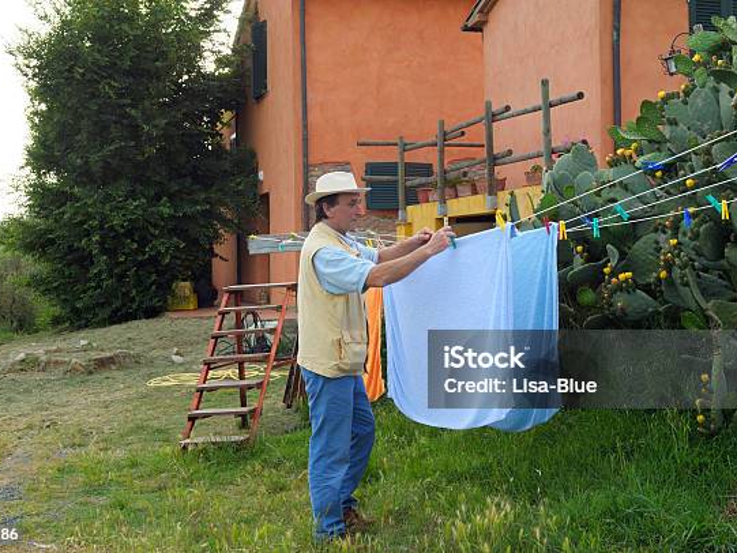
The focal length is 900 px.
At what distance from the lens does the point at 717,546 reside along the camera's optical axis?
3.95 meters

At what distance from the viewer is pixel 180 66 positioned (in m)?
19.1

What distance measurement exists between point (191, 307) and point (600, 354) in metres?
15.5

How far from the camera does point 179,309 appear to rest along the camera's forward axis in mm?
19993

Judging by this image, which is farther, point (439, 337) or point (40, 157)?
point (40, 157)

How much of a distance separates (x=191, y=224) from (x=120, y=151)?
205cm

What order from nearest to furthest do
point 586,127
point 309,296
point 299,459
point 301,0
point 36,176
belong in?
point 309,296 < point 299,459 < point 586,127 < point 301,0 < point 36,176

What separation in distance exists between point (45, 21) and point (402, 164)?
1074 centimetres

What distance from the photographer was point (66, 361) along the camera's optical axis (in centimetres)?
1286

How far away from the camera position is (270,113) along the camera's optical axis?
60.5ft

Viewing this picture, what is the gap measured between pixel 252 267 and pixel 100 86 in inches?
203

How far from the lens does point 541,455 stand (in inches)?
204

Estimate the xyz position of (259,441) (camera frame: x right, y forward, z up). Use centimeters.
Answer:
(-88, 724, -133)

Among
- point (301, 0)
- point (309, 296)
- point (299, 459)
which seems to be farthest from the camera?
point (301, 0)

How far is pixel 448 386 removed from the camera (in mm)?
5294

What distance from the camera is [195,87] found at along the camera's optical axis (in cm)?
1933

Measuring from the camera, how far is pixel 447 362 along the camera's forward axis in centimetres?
529

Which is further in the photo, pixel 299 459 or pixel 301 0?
pixel 301 0

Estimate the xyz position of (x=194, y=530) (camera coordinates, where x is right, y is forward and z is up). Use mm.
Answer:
(-986, 5097, -1437)

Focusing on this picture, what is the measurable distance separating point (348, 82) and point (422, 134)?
1.69 m

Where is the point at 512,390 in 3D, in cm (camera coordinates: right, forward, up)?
(81, 509, -64)

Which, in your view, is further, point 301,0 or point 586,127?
point 301,0

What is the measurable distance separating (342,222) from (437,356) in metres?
1.08
